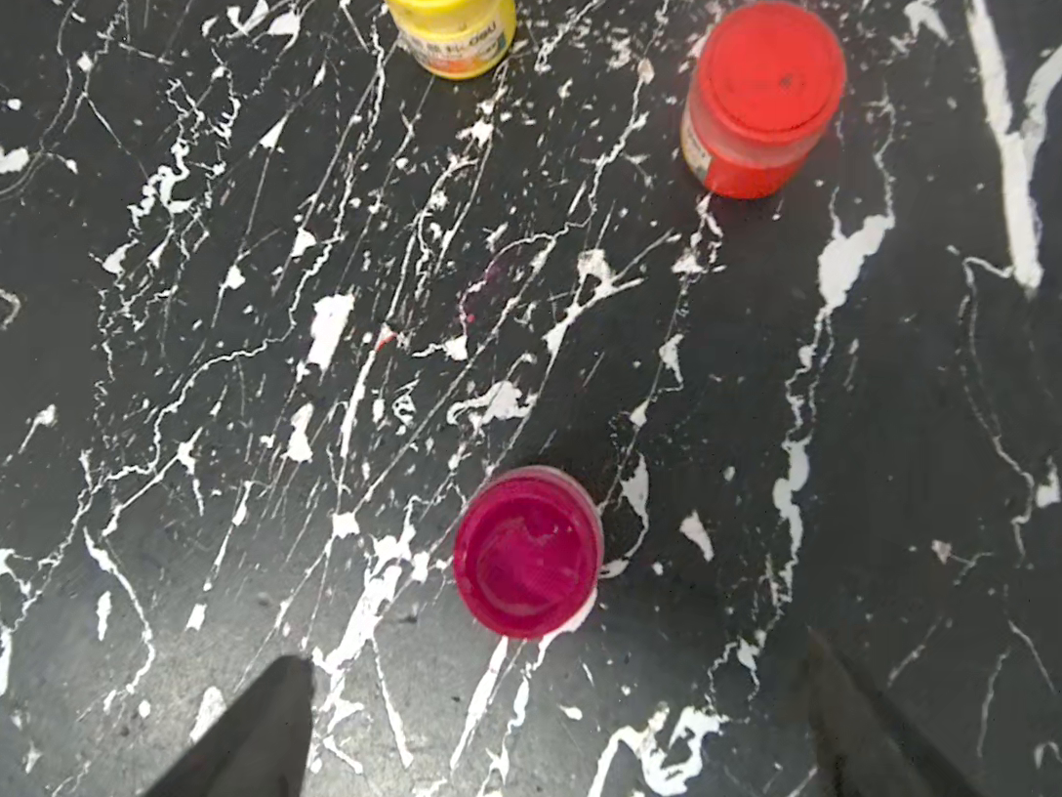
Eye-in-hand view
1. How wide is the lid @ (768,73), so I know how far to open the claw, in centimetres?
3.2 cm.
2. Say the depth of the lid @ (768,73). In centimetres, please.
14.9 cm.
